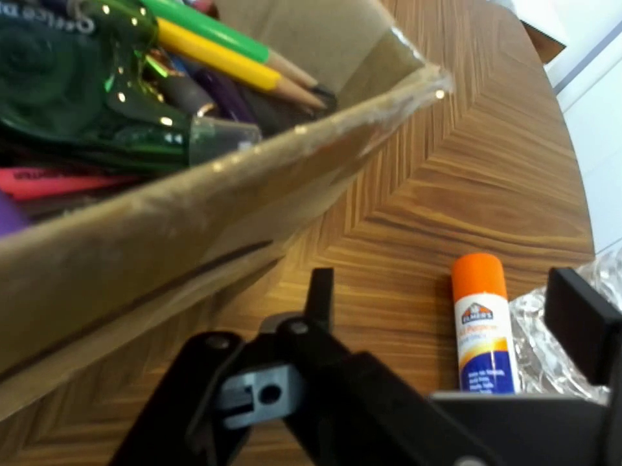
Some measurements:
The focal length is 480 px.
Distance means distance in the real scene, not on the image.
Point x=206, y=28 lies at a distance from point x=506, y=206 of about 24.3 cm.
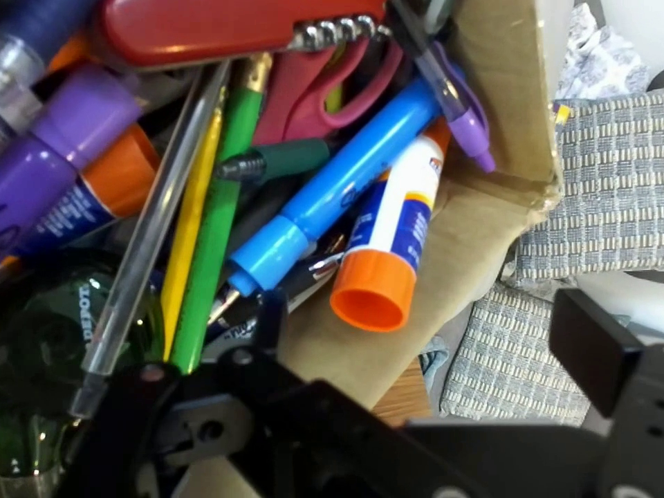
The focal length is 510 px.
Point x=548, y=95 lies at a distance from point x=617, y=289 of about 179.8 cm.
